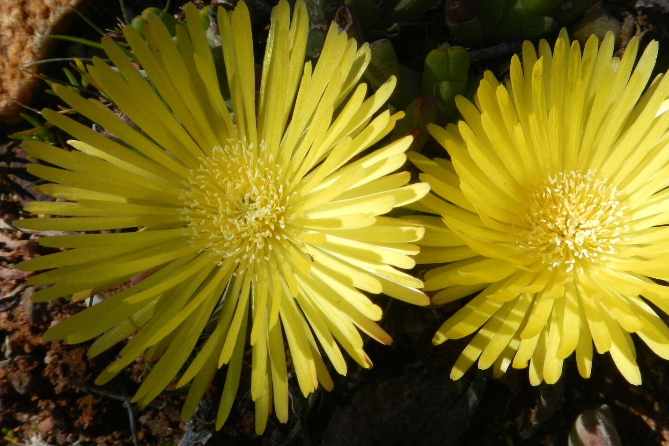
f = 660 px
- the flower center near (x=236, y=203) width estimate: 0.6 in
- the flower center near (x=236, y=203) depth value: 3.4 in
